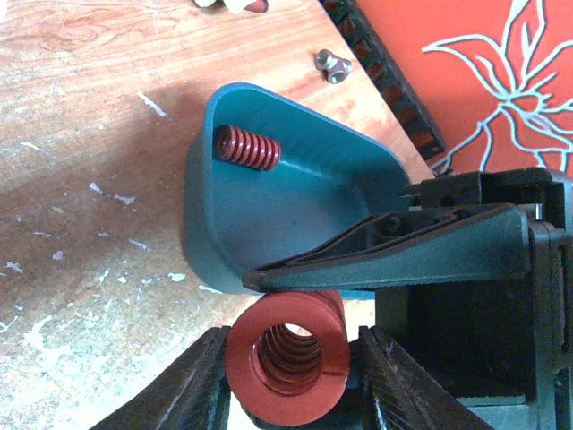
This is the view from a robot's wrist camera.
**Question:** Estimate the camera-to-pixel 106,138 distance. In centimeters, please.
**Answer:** 25.3 centimeters.

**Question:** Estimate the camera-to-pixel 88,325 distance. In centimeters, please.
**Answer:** 20.7 centimeters.

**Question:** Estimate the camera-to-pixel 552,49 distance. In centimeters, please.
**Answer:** 49.7 centimeters.

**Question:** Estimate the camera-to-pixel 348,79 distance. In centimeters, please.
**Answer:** 51.5 centimeters.

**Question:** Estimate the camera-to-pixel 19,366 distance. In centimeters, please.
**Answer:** 18.2 centimeters.

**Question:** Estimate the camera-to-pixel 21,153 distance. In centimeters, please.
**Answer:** 21.5 centimeters.

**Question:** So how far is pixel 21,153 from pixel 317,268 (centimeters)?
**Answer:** 22.2 centimeters.

